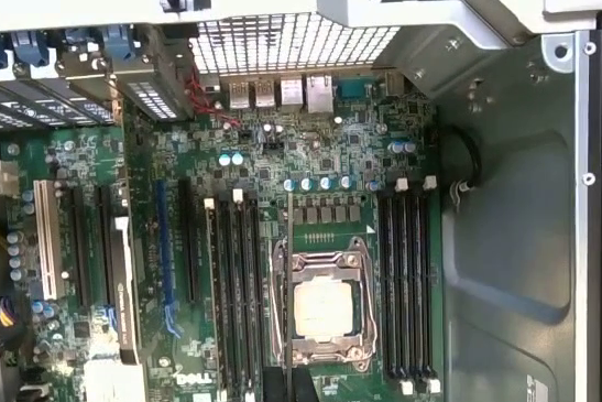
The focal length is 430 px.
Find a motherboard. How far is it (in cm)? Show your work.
Location: (155, 239)
Edges: (16, 293), (440, 245)
Size in pixels = √((440 − 16)² + (293 − 245)²) = 427 px
Real size ≈ 31.7 cm
Depth = focal length × real size / size in pixels = 430 × 31.7 / 427 = 31.9 cm
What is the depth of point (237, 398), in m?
0.324
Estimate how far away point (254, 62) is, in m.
0.258
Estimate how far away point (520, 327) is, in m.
0.229
